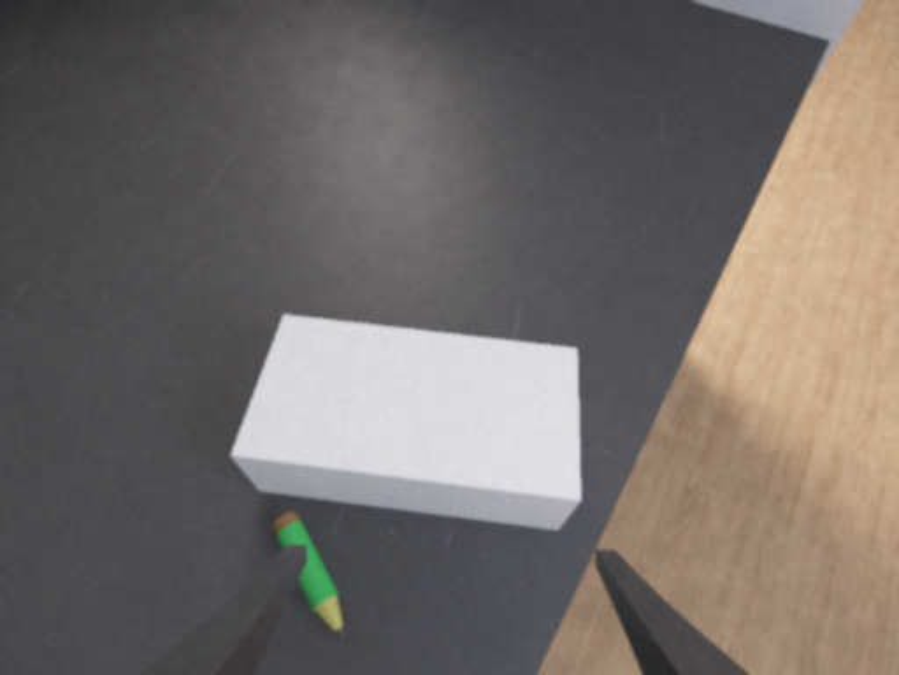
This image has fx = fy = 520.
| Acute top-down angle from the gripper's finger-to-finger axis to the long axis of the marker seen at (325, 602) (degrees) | 55 |
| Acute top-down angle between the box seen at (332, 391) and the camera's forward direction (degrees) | 85 |
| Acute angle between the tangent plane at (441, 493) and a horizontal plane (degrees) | 90 |
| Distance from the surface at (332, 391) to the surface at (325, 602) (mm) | 132 |
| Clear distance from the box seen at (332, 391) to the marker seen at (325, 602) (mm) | 14 |
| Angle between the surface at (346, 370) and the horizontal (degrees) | 0 |
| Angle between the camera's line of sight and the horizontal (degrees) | 56 |
